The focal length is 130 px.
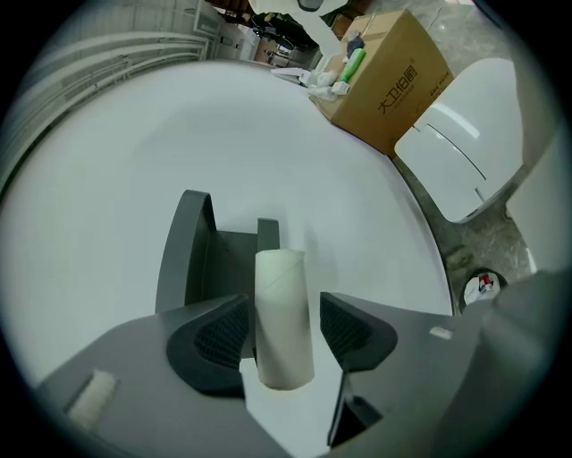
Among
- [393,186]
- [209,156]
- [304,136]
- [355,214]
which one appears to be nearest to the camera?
[209,156]

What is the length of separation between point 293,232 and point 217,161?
201mm

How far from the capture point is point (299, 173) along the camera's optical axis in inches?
11.80

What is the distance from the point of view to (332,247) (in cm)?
24.3

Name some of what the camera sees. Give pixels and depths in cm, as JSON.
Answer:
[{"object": "bare cardboard tube", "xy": [283, 318], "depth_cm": 7.4}, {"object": "black wall holder", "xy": [210, 260], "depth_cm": 16.4}]

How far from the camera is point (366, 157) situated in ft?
1.837

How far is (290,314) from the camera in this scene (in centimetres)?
7.6

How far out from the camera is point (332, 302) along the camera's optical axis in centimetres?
7.4

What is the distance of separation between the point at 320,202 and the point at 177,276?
270mm

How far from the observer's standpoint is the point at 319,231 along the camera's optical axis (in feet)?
0.813

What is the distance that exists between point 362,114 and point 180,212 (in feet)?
3.079

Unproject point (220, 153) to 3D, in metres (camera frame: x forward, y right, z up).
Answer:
(0.243, -0.138, 0.155)

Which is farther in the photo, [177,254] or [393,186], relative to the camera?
[393,186]

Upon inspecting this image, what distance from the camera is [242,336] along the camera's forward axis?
0.074 metres

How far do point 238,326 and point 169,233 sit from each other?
82 millimetres

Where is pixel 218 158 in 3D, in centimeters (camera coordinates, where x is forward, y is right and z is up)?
(23.5, -13.6, 13.8)

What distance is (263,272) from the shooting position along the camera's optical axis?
85 millimetres

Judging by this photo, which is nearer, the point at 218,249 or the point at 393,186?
the point at 218,249
